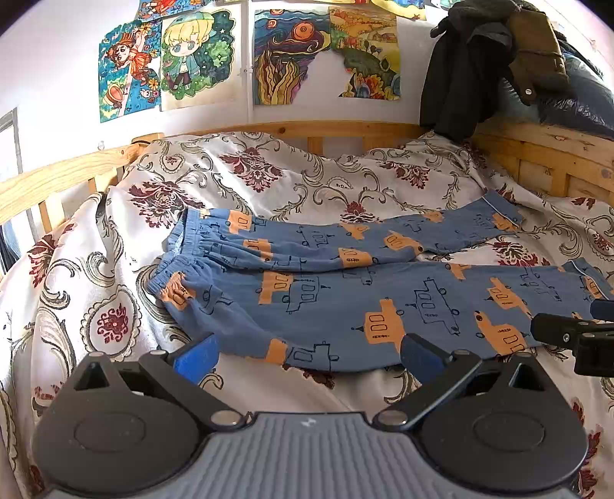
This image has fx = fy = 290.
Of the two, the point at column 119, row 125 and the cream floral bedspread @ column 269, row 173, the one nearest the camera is the cream floral bedspread @ column 269, row 173.
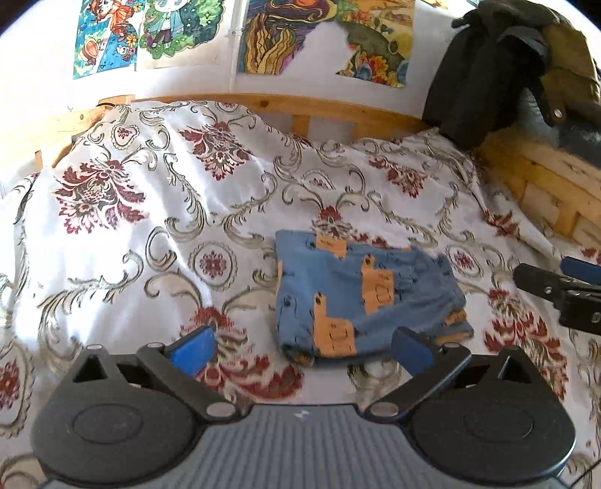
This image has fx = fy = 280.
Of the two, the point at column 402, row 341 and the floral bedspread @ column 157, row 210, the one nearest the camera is the point at column 402, row 341.
